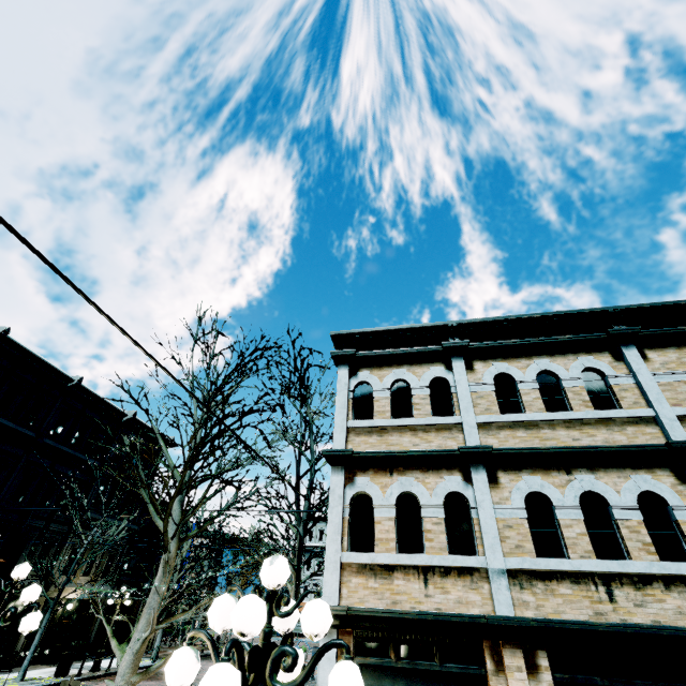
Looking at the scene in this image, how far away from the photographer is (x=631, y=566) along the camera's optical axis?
5836 mm

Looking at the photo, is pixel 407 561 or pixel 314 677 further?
pixel 314 677

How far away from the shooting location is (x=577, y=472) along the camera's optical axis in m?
6.93

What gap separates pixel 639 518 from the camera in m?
6.27

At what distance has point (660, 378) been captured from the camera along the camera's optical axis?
25.3 feet

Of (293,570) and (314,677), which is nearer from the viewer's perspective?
(293,570)

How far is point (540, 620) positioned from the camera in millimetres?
5562

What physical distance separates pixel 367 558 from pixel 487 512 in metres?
2.50

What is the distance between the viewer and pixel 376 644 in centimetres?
607

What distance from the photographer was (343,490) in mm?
7473

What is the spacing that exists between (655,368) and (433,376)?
4953mm

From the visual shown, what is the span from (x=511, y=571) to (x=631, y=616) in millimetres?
1768

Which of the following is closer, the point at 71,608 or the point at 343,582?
the point at 343,582

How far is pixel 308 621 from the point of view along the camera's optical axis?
2.54 meters

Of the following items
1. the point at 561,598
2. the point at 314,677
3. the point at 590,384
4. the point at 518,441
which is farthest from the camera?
the point at 314,677

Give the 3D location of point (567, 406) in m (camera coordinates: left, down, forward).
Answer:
(-5.18, 1.47, 7.91)

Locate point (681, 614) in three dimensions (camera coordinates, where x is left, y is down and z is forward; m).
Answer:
(-5.36, 4.31, 5.44)

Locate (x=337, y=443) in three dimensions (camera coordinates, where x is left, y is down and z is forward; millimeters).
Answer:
(140, 2374, 8125)

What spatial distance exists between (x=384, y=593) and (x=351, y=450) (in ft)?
8.75

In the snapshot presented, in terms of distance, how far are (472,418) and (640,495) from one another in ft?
10.8

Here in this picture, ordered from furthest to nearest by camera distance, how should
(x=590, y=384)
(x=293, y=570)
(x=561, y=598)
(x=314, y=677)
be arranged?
(x=314, y=677) > (x=293, y=570) > (x=590, y=384) > (x=561, y=598)

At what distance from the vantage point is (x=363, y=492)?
7574 mm

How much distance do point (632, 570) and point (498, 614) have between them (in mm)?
2398
